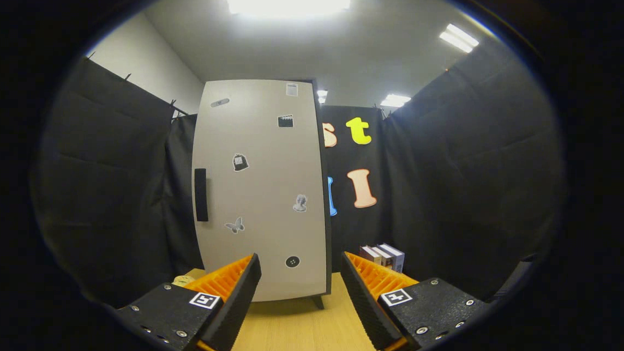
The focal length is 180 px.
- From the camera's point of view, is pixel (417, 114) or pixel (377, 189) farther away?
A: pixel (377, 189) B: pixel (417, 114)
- A
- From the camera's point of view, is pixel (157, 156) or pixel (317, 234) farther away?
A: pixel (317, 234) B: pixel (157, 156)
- B
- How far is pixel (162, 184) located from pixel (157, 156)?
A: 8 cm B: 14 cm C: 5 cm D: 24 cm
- D
